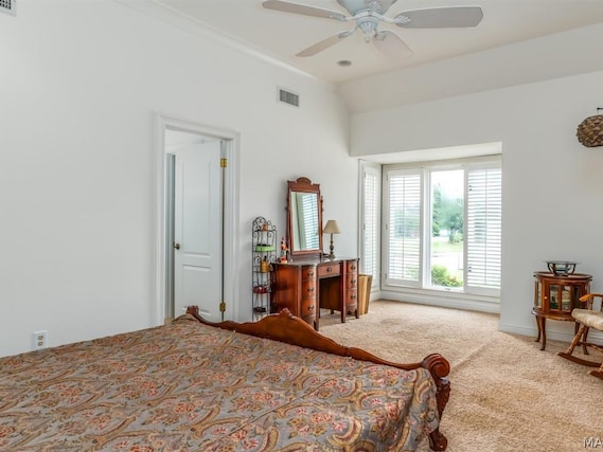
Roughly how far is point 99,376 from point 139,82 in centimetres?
262

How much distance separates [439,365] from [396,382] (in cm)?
28

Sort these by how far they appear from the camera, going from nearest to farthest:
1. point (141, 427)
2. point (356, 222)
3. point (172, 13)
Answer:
point (141, 427)
point (172, 13)
point (356, 222)

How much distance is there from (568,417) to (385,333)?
2.17m

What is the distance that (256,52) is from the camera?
4569 millimetres

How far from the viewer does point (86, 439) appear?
4.29ft

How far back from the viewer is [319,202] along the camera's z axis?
544 cm

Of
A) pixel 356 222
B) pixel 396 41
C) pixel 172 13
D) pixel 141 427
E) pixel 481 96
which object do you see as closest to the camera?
pixel 141 427

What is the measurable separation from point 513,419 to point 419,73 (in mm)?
3929

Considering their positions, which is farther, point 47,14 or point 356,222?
point 356,222

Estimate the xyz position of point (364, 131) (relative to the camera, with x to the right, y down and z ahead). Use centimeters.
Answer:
(90, -135, 597)

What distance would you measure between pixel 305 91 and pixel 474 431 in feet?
13.8

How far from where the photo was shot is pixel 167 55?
12.5ft

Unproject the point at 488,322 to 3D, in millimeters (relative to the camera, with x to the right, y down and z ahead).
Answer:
(2325, 1201, 5143)

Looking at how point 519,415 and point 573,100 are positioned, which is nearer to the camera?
point 519,415

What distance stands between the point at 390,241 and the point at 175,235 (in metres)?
3.41

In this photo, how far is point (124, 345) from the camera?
232 cm

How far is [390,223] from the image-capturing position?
22.2 feet

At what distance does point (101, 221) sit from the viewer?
3367 millimetres

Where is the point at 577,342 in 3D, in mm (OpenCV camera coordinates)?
(2422, 1024, 3604)

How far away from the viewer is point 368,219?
6.46 m

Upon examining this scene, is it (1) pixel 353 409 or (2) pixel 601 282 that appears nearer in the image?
(1) pixel 353 409

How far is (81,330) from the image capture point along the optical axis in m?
3.26
